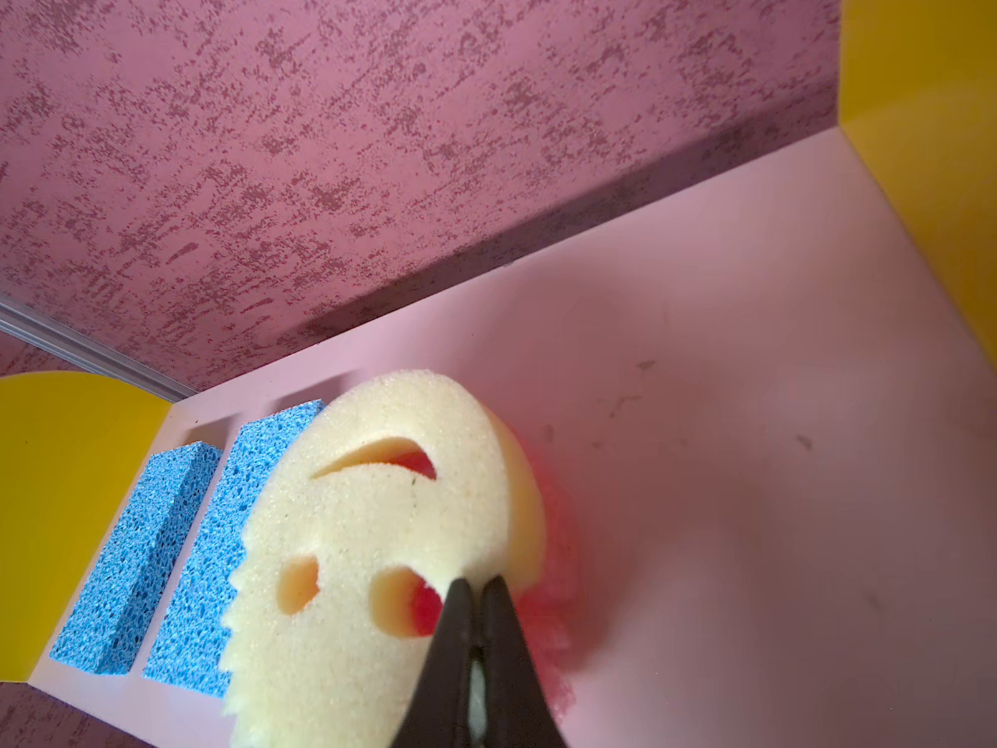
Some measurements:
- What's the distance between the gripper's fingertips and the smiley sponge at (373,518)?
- approx 3.2 centimetres
